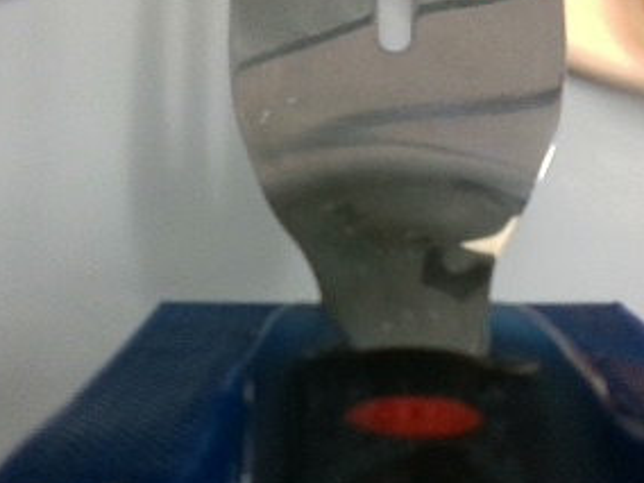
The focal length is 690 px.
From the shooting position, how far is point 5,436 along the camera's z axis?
146mm

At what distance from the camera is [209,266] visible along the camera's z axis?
0.161 metres

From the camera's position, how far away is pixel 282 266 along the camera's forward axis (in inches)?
6.37

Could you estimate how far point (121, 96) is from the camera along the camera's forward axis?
173 mm

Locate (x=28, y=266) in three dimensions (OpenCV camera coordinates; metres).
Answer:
(-0.066, 0.006, 0.158)

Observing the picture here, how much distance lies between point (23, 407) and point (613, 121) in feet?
0.511

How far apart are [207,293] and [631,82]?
11.6 centimetres

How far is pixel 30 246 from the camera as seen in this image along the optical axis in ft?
0.525

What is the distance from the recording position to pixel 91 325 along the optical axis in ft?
0.508

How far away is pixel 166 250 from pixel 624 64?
119mm

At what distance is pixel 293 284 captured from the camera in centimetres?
16.1

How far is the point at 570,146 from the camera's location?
0.176 meters

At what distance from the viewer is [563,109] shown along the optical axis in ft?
0.588

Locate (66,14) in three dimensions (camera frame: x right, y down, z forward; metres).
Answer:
(-0.066, -0.059, 0.182)

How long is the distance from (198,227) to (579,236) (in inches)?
3.61

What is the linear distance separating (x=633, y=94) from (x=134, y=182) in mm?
129

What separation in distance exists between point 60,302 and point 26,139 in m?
0.042

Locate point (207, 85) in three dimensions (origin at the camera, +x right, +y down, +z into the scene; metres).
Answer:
(-0.029, -0.040, 0.176)
